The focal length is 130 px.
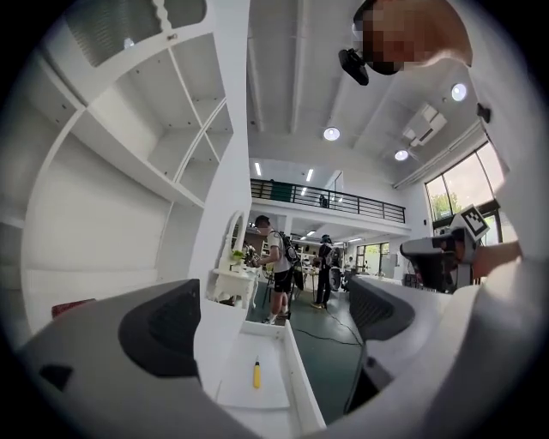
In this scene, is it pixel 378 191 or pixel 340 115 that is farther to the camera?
pixel 378 191

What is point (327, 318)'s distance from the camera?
200.3 cm

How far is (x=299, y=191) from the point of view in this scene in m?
4.983

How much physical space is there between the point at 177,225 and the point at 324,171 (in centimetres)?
643.9

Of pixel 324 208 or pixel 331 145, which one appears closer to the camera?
pixel 324 208

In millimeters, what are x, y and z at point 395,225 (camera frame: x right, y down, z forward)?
(5092, 358, 4516)

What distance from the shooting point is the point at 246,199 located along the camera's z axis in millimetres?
2330

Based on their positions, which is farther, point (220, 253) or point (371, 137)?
point (371, 137)

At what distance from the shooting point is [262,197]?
480.8cm

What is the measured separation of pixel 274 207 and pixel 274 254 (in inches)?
119.12

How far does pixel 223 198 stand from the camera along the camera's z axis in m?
1.371

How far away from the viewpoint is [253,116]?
4419mm

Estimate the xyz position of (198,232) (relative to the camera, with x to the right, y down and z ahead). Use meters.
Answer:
(-0.456, 0.086, 0.669)

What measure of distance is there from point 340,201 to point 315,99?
13.515 ft

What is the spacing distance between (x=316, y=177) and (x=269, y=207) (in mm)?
3395

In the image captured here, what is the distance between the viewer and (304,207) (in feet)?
14.899

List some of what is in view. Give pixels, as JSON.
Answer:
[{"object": "screwdriver", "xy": [256, 375]}]

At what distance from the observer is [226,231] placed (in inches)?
64.86
